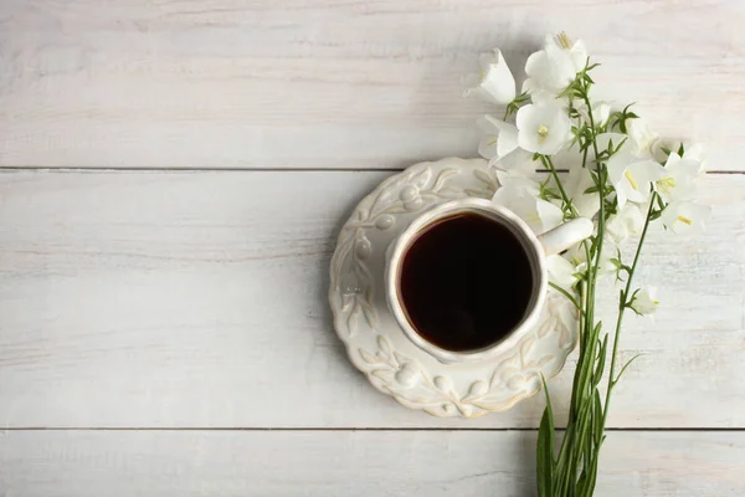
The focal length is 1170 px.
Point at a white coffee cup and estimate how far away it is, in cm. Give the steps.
Location: (527, 241)
Edges: (388, 303), (591, 226)
Apparent size = √((591 − 388)² + (303 − 226)²) = 217 px
Actual size ≈ 12.2 cm
Depth = focal length × actual size ÷ apparent size = 1170 × 12.2 ÷ 217 = 65.8 cm
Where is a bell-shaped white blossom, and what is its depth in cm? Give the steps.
Location: (529, 206)
Edges: (499, 188), (558, 225)
Apparent size = √((558 − 499)² + (225 − 188)²) = 70 px
Actual size ≈ 4.0 cm
Depth = focal length × actual size ÷ apparent size = 1170 × 4.0 ÷ 70 = 66.9 cm
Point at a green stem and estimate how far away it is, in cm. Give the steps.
Location: (623, 306)
Edges: (601, 425), (656, 191)
Apparent size = √((656 − 601)² + (425 − 191)²) = 240 px
Actual size ≈ 14.2 cm
Depth = focal length × actual size ÷ apparent size = 1170 × 14.2 ÷ 240 = 69.2 cm
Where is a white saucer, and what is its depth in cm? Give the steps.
Location: (389, 337)
Edges: (364, 200), (498, 409)
Apparent size = √((498 − 364)² + (409 − 200)²) = 248 px
Actual size ≈ 15.0 cm
Depth = focal length × actual size ÷ apparent size = 1170 × 15.0 ÷ 248 = 70.8 cm
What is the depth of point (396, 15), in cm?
72.9
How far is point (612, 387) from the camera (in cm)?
71.5
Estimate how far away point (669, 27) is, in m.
0.728
